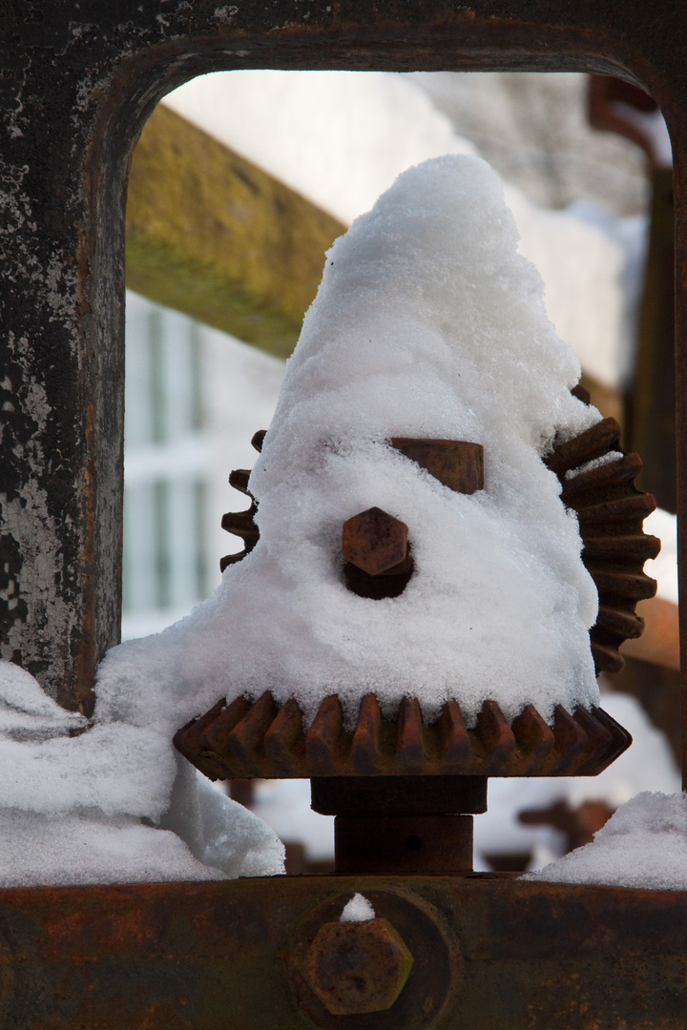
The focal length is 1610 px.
### The cone of snow near [335, 461] is how far from the camera?
A. 31.1 in
B. 17.4 in
C. 5.4 in
D. 9.7 in
A

### quick check: pixel [506, 606] or the wooden plank near [221, 235] closer to cam?
A. pixel [506, 606]
B. the wooden plank near [221, 235]
A

### How much further away from here is pixel [176, 225] than pixel [625, 59]?
A. 22.4 in
B. 33.9 in
A

### The rusty bolt near [358, 966] to the wooden plank near [221, 235], how far?
A. 57.1 in
B. 33.4 in
B

### Need depth of the rusty bolt near [358, 966] from the camera.
A. 123.5 in
B. 59.4 in
C. 28.5 in
C

### What's the distance from my viewpoint to pixel [559, 41]?
A. 43.8 in
B. 31.1 in
B

